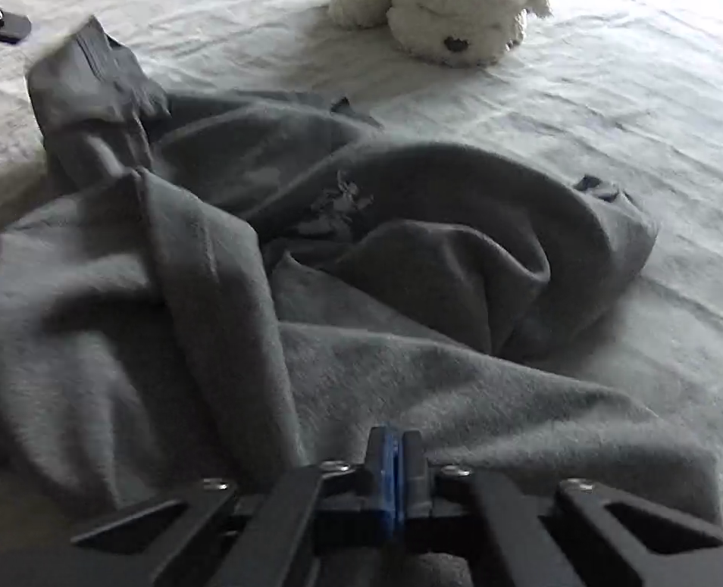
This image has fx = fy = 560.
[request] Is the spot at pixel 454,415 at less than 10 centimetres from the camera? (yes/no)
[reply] No.
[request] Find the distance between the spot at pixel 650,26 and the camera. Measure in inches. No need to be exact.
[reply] 27 inches.
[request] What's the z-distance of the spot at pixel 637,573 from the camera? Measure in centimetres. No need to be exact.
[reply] 6 centimetres.
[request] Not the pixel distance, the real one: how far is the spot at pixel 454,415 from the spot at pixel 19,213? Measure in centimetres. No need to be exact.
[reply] 31 centimetres.
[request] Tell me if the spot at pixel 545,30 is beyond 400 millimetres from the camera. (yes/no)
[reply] Yes.
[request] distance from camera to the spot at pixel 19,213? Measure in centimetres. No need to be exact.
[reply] 32 centimetres.
